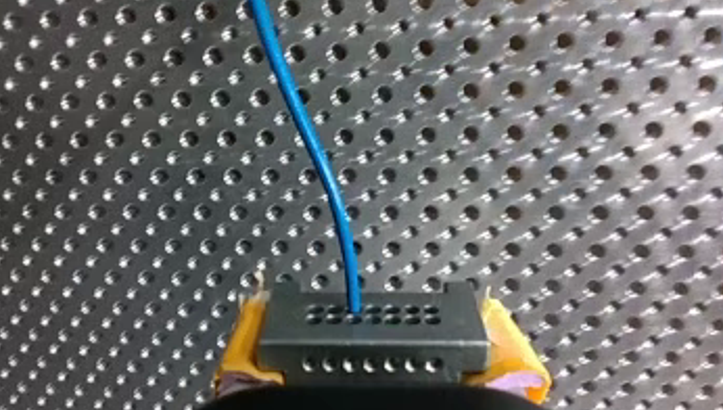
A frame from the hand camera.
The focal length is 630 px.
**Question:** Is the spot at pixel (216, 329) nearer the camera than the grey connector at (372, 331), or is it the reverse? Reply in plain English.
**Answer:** Comparing how far the spot at pixel (216, 329) and the grey connector at (372, 331) are from the camera, the nearer is the grey connector at (372, 331).

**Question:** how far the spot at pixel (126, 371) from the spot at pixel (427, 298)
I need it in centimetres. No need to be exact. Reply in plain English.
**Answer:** The straight-line distance between the spot at pixel (126, 371) and the spot at pixel (427, 298) is 31 centimetres.

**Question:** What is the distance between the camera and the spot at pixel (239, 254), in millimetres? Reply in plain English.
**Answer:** The spot at pixel (239, 254) is at a depth of 338 millimetres.

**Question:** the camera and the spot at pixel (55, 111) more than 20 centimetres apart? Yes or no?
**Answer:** Yes.

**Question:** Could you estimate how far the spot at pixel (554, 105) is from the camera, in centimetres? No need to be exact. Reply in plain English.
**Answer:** The spot at pixel (554, 105) sits 29 centimetres from the camera.

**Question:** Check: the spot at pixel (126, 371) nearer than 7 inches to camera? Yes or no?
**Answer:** No.

